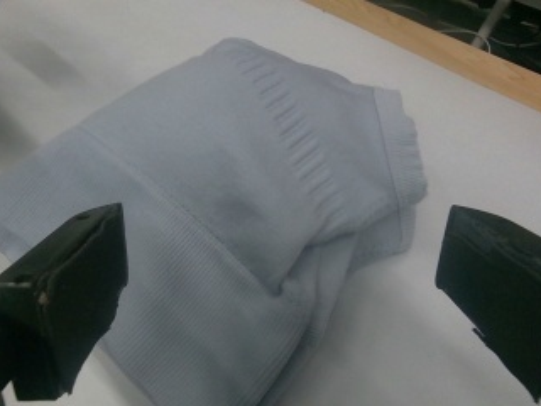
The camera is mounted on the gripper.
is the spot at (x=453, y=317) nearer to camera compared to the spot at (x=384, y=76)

Yes

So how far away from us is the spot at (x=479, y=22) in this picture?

About 153.0 cm

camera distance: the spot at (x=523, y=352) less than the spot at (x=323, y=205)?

Yes

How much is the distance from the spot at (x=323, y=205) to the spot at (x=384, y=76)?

About 19.4 cm

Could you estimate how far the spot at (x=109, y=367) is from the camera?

About 14.4 cm

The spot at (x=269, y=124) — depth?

About 14.8 cm

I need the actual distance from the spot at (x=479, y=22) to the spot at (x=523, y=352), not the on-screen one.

About 181.9 cm

